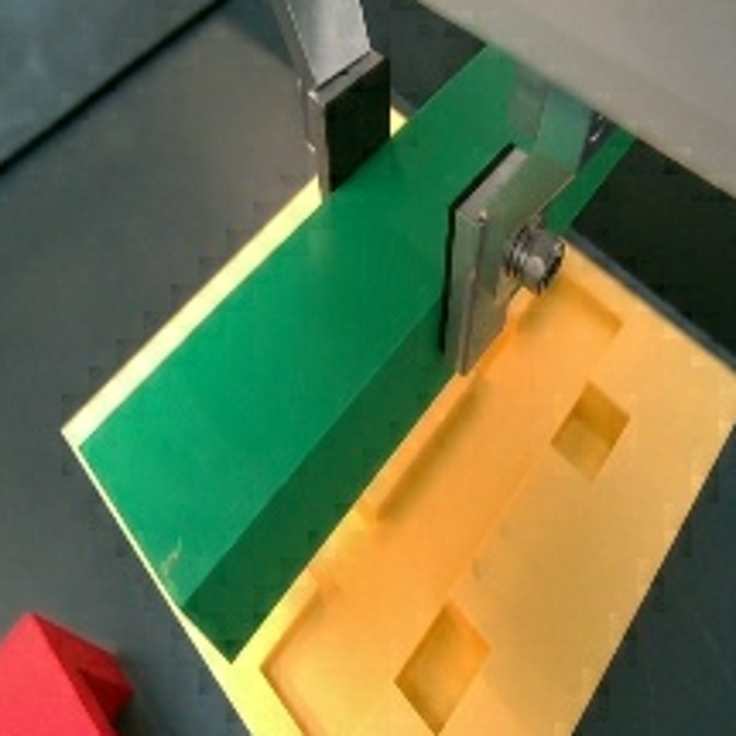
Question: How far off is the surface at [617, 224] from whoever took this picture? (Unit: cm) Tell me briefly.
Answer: The surface at [617, 224] sits 32.1 cm from the camera.

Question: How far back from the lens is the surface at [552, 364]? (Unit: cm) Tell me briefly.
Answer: Relative to the camera, the surface at [552, 364] sits at a depth of 26.2 cm.

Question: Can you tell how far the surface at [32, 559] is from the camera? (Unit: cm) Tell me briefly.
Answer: From where the picture was taken, the surface at [32, 559] is about 28.6 cm away.

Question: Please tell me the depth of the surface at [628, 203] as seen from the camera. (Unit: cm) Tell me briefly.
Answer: From the lens, the surface at [628, 203] is about 31.0 cm away.

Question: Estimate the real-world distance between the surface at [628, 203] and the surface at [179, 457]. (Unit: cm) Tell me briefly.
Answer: Taking depth into account, the surface at [628, 203] and the surface at [179, 457] are 29.2 cm apart.

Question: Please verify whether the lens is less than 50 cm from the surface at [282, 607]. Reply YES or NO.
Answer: YES

